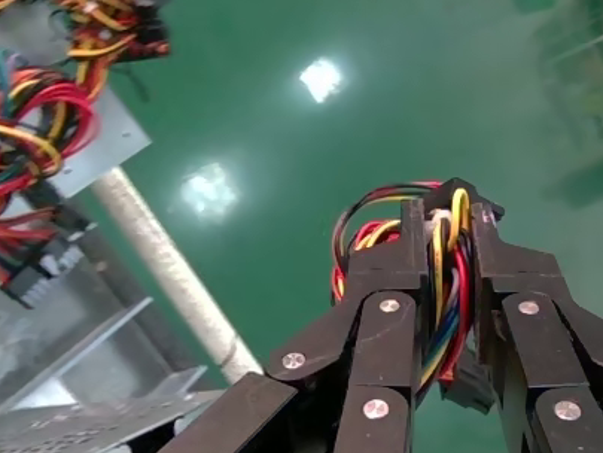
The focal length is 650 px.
Q: Identify whichever of the spot at [506, 268] and the spot at [154, 40] lies farther from the camera. Answer in a sentence.
A: Of the spot at [506, 268] and the spot at [154, 40], the one farther from the camera is the spot at [154, 40].
Q: Say how far the spot at [110, 111] is from the spot at [154, 40]. Measure in inches. Answer in a sentence.
A: From the spot at [110, 111] to the spot at [154, 40] it is 2.9 inches.
Q: How far back from the lens is the spot at [110, 111] (inches)? Answer in a sentence.
A: Measured from the camera, the spot at [110, 111] is 17.7 inches away.
Q: From the camera, how far is the spot at [277, 422] (inches)? Answer in a sentence.
A: The depth of the spot at [277, 422] is 3.7 inches.
Q: Depth of the spot at [417, 283] from the viewer (inches)? Answer in a sentence.
A: From the viewpoint of this photo, the spot at [417, 283] is 4.7 inches away.
Q: How far is the spot at [562, 444] from me, looking through this camera (inches)? Answer in a sentence.
A: As far as I can tell, the spot at [562, 444] is 3.0 inches from the camera.
